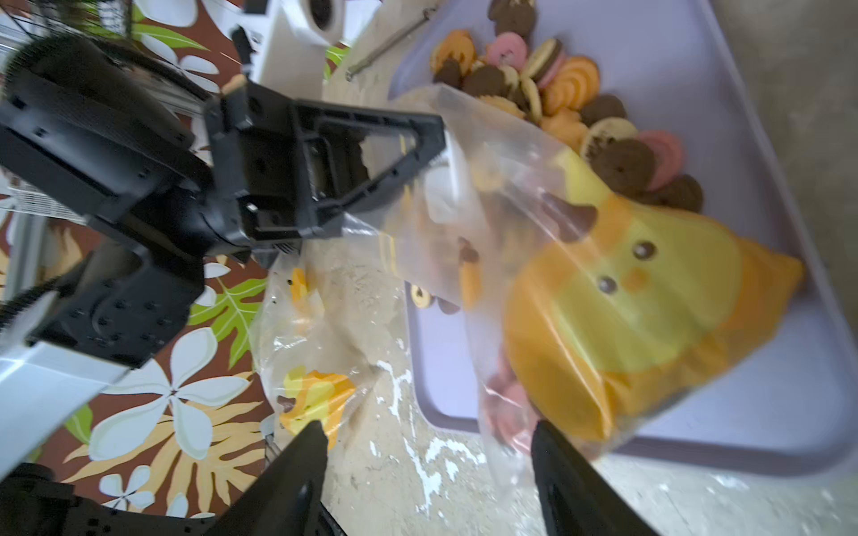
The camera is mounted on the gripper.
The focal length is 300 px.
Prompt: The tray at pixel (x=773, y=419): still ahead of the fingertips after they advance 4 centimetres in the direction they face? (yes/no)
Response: No.

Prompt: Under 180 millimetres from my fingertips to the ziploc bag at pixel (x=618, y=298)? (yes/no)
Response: Yes.

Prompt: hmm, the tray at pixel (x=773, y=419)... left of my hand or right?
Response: right

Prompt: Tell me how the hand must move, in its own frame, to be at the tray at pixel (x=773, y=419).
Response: 14.9 centimetres right, 2.5 centimetres down, 2.7 centimetres forward.

